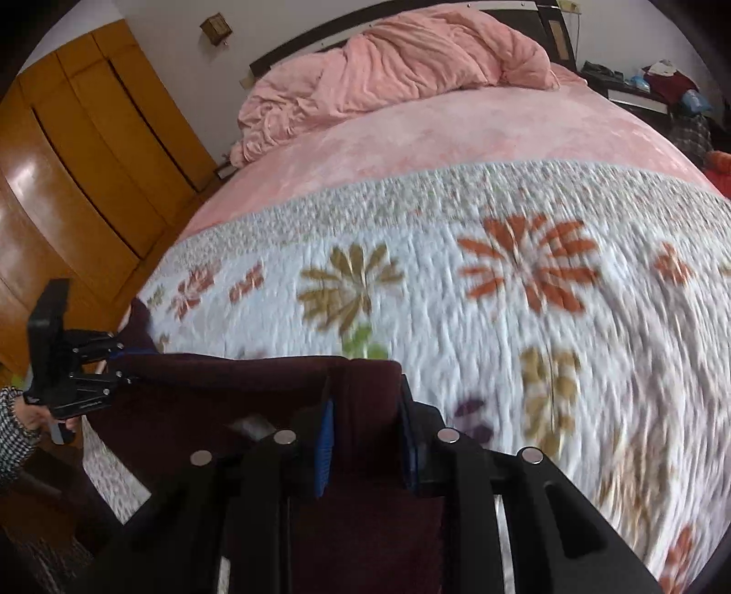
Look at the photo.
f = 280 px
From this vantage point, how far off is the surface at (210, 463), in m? 0.060 meters
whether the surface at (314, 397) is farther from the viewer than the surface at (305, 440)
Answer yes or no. Yes
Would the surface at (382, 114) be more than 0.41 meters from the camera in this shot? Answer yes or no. Yes
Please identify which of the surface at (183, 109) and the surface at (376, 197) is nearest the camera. The surface at (376, 197)
